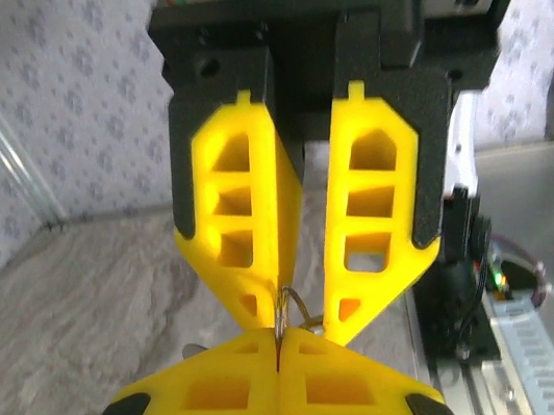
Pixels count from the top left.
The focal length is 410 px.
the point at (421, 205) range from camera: 9.3 centimeters
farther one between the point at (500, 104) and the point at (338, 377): the point at (500, 104)
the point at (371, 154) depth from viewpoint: 10.3 centimeters
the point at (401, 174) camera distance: 9.3 centimeters
